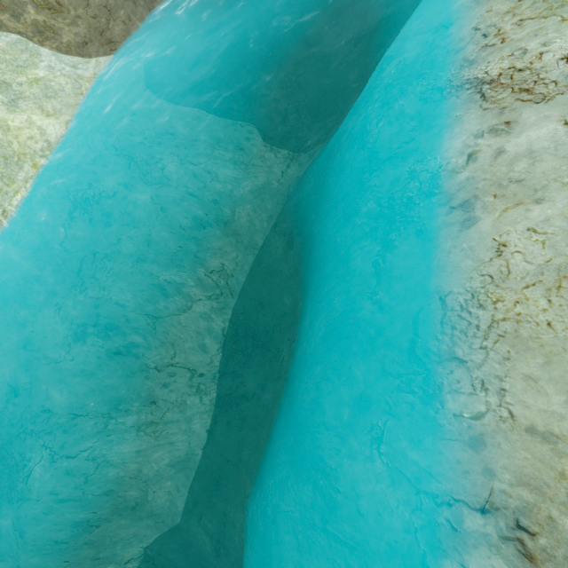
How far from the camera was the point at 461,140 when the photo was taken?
4.64 metres

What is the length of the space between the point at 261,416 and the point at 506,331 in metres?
8.50

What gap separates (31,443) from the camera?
8.86 meters

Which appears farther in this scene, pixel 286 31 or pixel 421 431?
pixel 286 31

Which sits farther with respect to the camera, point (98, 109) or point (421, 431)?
point (98, 109)

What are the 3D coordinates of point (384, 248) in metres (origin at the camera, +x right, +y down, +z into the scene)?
(1.80, -0.64, 5.08)

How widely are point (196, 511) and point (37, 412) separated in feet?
20.8

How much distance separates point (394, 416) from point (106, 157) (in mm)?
12445

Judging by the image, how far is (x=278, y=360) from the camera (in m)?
10.9

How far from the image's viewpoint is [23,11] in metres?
11.0

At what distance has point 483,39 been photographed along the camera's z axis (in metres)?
5.07

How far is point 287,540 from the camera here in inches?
192

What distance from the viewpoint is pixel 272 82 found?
1405 centimetres

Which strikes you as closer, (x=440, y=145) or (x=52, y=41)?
(x=440, y=145)

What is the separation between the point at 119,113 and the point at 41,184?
3.95 metres

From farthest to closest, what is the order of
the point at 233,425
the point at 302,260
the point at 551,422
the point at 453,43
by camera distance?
the point at 233,425, the point at 302,260, the point at 453,43, the point at 551,422

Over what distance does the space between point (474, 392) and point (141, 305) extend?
10370 mm

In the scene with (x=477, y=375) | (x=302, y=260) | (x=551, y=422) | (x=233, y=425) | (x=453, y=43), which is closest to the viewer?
(x=551, y=422)

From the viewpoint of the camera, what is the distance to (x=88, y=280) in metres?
10.0

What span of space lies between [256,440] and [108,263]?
26.5 feet

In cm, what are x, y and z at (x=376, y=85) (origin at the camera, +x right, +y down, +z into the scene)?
(229, -489, 700)

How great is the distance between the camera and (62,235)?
33.2 ft

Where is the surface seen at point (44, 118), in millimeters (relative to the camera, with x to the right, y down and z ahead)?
(-8876, -6142, 10539)
